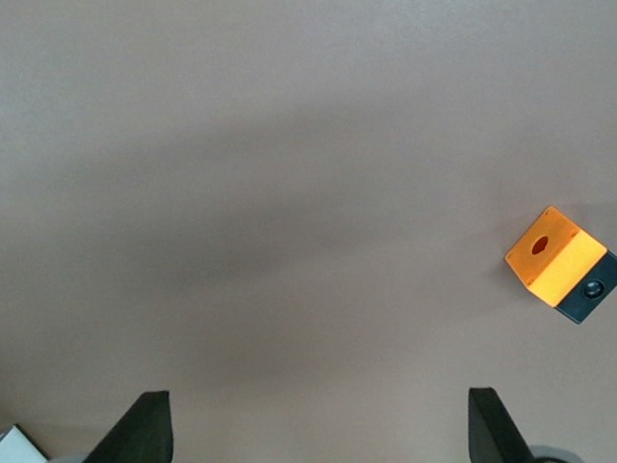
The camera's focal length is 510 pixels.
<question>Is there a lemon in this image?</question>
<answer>No</answer>
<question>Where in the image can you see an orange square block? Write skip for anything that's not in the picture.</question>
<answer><562, 260></answer>
